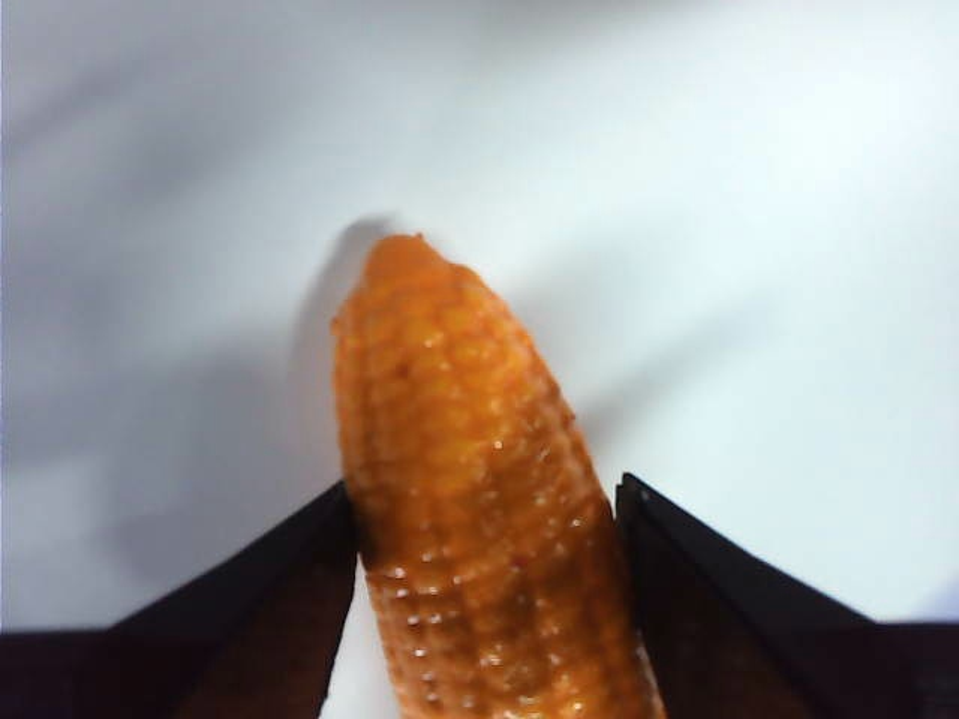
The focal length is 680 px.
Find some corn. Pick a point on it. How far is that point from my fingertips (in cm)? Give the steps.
Where the fingertips would meet: pixel (490, 498), depth ~ 13.3 cm
Corn: pixel (472, 525), depth ~ 11.0 cm
Ahead = object depth - fingertip depth = 11.0 - 13.3 = -2.3 cm
Right of the fingertips ~ -0.3 cm
Down from the fingertips ~ 0.0 cm
Total distance = sqrt(ahead**2 + right**2 + down**2) = sqrt((-2.3)**2 + (-0.3)**2 + 0.0**2) = 2.3 cm
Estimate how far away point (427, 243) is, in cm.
13.1
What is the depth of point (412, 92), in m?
0.136
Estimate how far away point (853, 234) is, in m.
0.169
